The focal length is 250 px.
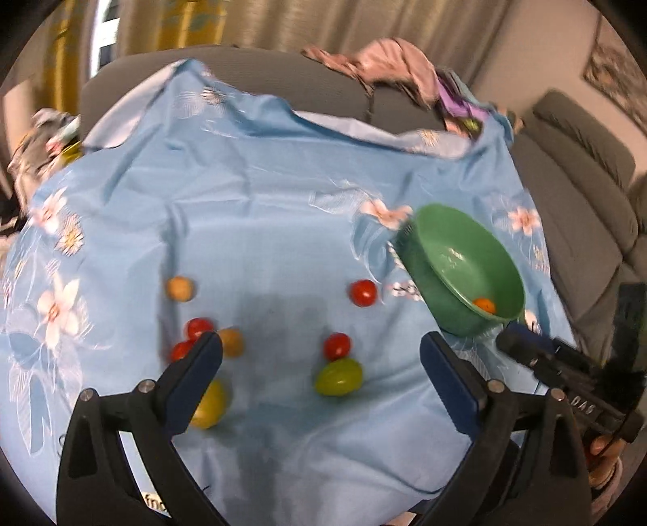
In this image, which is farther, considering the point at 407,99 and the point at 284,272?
the point at 407,99

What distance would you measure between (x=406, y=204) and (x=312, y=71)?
409 millimetres

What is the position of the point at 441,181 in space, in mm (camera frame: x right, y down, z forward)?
(316, -227, 593)

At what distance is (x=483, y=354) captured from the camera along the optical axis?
0.28 metres

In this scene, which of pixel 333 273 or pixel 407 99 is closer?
pixel 333 273

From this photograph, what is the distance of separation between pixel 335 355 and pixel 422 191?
0.45m

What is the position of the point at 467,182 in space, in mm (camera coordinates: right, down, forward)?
(446, -257, 652)

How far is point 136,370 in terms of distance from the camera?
16.2 cm

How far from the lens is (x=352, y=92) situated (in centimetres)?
53.0

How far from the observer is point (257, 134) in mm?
490

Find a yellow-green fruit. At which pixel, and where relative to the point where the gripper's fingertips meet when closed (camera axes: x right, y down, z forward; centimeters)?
(209,404), offset (-8.6, 7.0, 2.0)

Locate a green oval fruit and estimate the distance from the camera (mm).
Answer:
[338,376], 197 mm

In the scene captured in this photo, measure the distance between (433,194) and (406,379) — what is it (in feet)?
1.54

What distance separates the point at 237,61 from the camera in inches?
15.52

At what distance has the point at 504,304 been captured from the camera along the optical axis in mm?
304

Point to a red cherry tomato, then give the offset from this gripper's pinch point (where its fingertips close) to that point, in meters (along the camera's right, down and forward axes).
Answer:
(336, 346), offset (0.011, 0.042, 0.094)

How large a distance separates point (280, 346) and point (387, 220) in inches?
9.41

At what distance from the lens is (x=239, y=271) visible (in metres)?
0.27

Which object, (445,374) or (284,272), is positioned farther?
(284,272)

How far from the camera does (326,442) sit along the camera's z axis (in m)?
0.16
